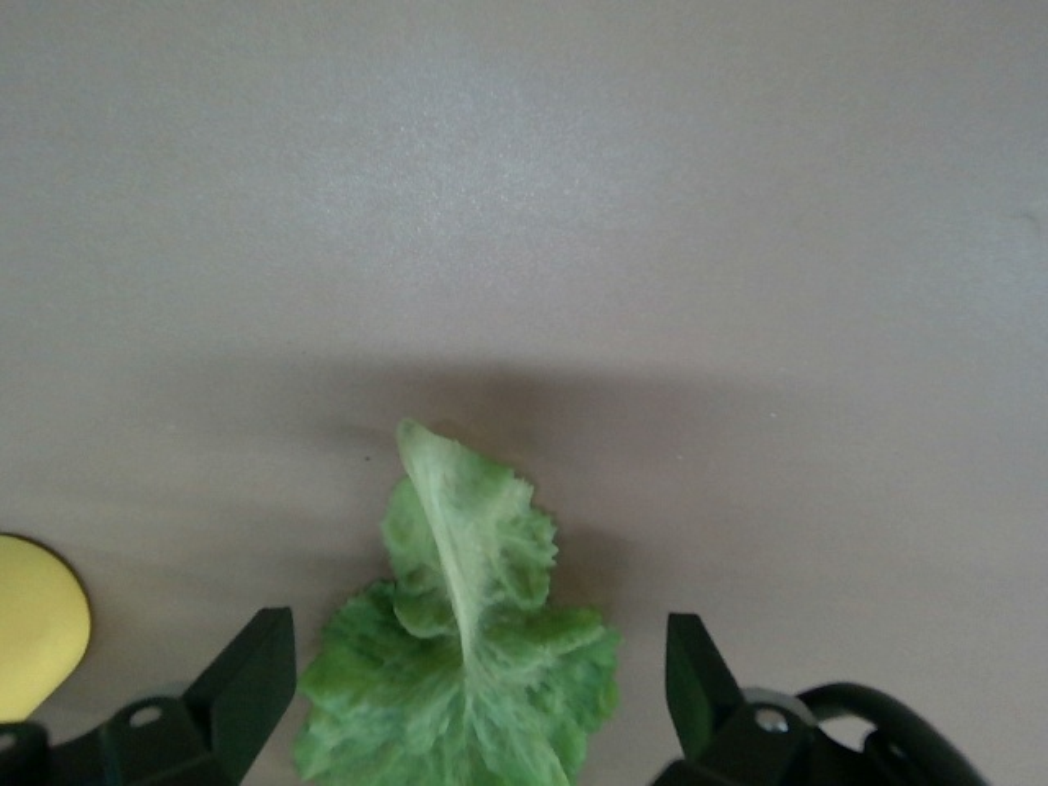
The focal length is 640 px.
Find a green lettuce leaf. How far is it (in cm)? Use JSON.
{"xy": [446, 680], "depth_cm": 22.2}
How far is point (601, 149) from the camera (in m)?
0.211
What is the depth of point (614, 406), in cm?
22.7
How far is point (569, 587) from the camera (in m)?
0.238
